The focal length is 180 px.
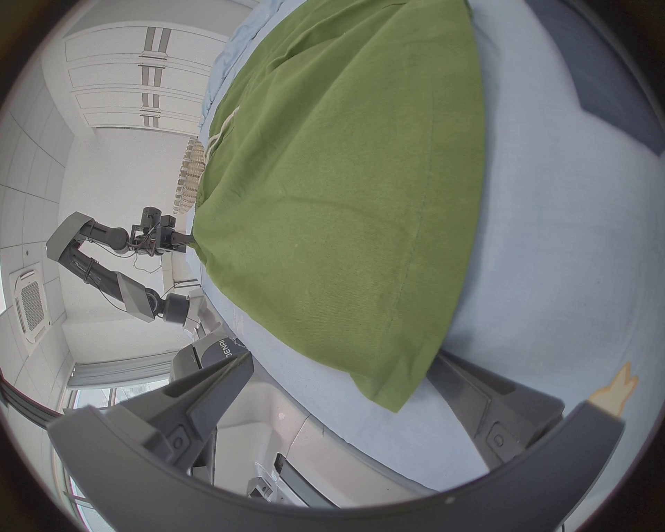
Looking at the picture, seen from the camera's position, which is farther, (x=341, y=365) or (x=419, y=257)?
(x=341, y=365)

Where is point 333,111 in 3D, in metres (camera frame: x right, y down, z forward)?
(0.001, -0.096, 0.090)

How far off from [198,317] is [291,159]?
1.486 feet

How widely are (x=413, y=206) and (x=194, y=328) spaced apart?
529mm

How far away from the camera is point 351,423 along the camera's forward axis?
0.102m

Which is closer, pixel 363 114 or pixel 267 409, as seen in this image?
pixel 363 114

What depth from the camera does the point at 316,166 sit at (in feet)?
0.350

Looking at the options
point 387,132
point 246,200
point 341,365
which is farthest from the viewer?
point 246,200

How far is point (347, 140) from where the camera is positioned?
91 mm

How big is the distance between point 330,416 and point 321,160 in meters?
0.186

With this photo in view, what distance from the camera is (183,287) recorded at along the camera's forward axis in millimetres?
2694

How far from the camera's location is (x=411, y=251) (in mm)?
73

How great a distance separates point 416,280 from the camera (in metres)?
0.072

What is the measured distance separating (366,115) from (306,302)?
0.394 feet

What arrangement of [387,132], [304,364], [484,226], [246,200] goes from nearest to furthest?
[484,226]
[387,132]
[304,364]
[246,200]

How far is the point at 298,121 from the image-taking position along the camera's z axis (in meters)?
0.107

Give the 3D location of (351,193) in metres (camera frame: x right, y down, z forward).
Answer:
(0.011, -0.040, 0.093)

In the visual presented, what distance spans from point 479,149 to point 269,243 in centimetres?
14.8

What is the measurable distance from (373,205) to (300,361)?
5.14 inches

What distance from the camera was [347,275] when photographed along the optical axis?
9.7cm

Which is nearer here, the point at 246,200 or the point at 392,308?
the point at 392,308

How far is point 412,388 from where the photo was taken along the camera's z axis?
7.2 cm

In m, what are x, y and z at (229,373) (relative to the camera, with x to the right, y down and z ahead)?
(-0.045, 0.047, 0.066)
